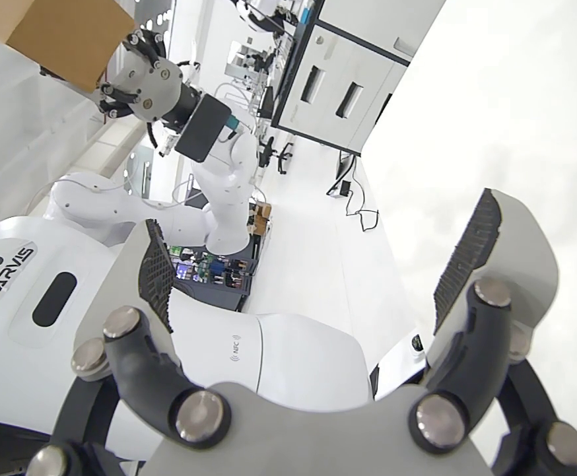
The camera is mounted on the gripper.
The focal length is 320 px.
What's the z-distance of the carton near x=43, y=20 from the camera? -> ~9.1 inches.
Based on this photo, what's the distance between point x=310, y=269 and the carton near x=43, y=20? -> ~108.4 inches.
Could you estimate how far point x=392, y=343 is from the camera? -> ~61.0 inches.
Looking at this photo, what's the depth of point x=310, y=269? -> ~115.0 inches.
